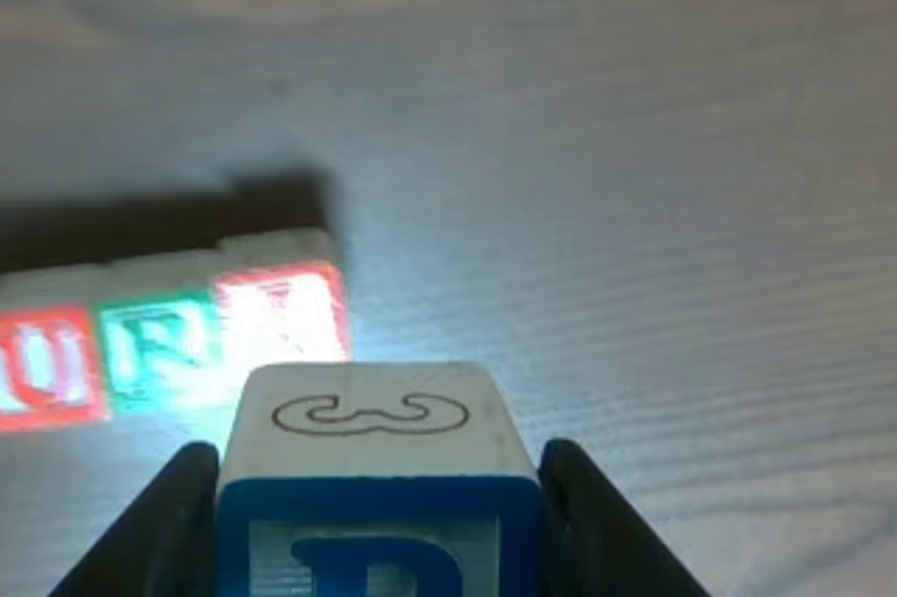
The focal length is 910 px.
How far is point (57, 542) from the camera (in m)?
0.264
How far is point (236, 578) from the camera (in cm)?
7.7
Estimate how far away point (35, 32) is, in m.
0.231
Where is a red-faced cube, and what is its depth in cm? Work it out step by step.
Location: (35, 346)
Edge pixels: (28, 312), (47, 426)
Span in the image = sqrt((47 - 28)^2 + (426 - 312)^2) = 116 px
True span: about 2.9 cm
Distance from the camera = focal length * true span / span in the image = 910 * 2.9 / 116 = 22.8 cm
